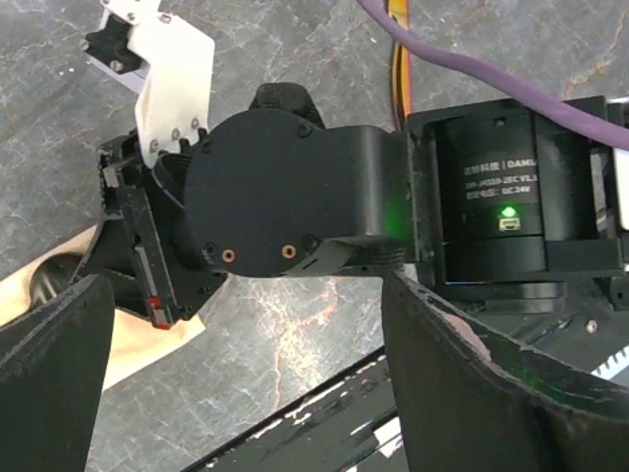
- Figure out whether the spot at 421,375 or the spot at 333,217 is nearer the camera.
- the spot at 421,375
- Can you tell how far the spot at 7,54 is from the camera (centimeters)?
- 37.7cm
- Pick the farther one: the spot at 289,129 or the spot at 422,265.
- the spot at 422,265
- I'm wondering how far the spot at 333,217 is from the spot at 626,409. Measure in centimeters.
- 11.4cm
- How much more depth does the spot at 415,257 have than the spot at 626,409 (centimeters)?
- 14.7cm
